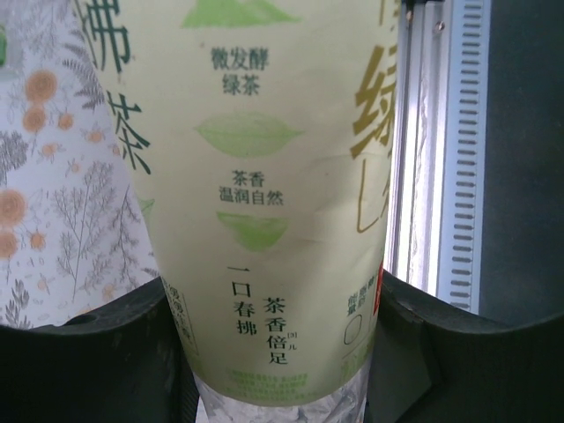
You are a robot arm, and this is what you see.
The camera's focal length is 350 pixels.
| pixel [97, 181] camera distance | 15 inches |
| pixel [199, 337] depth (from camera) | 3 inches |
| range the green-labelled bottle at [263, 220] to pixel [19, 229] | 17 inches |
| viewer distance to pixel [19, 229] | 15 inches |
